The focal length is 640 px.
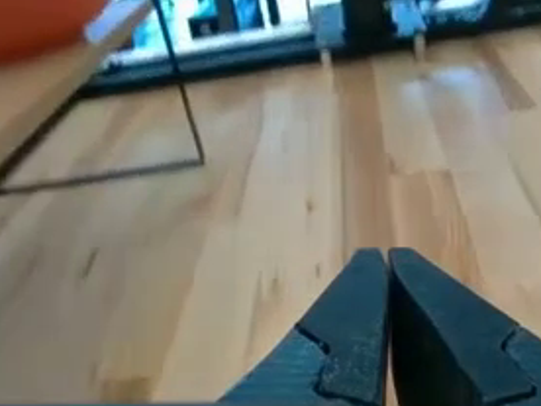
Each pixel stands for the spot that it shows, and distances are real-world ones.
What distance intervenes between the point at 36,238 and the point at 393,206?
0.28 m

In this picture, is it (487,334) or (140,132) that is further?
(140,132)

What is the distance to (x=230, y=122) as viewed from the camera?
2.101 ft

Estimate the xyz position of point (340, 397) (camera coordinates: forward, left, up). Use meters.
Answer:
(0.059, -0.007, -0.018)

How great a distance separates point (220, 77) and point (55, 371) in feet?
1.55

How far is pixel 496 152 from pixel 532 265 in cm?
14.2

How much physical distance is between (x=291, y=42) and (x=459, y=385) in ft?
2.46

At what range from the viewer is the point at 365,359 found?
0.07 metres

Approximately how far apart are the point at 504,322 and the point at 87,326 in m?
0.36

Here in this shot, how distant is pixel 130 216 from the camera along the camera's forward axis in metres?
0.51

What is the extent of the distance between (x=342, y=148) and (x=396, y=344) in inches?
17.79

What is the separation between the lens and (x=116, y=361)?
36.7 cm

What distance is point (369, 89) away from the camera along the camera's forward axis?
2.105 ft

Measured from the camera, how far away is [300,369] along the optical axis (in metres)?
0.07

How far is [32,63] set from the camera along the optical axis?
367mm

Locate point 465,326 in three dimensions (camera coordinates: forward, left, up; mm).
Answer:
(74, -23, -15)

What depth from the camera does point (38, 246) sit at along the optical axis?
49.4 cm

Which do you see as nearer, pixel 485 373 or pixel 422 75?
pixel 485 373

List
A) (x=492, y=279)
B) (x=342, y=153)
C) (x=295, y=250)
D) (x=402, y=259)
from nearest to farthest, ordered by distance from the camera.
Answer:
1. (x=402, y=259)
2. (x=492, y=279)
3. (x=295, y=250)
4. (x=342, y=153)

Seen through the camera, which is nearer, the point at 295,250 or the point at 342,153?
the point at 295,250

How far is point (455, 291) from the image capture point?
0.280 ft

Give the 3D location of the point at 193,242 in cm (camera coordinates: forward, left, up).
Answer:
(45.6, 5.3, -2.7)

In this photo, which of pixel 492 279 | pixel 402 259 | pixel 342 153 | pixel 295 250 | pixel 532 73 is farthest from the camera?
pixel 532 73
